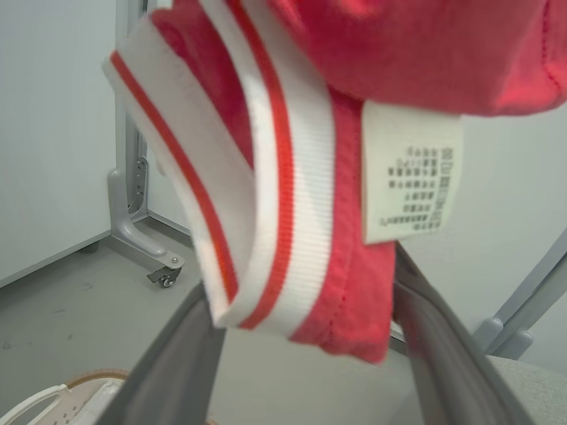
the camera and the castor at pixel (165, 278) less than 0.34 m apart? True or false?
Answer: false
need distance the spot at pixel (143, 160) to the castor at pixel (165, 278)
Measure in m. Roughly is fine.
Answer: Approximately 0.33 m.
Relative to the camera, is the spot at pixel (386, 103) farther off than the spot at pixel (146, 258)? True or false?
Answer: false
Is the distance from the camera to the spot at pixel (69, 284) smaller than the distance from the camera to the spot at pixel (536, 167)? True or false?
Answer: false
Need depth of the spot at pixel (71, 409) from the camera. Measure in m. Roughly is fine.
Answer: Estimated at 0.40 m.
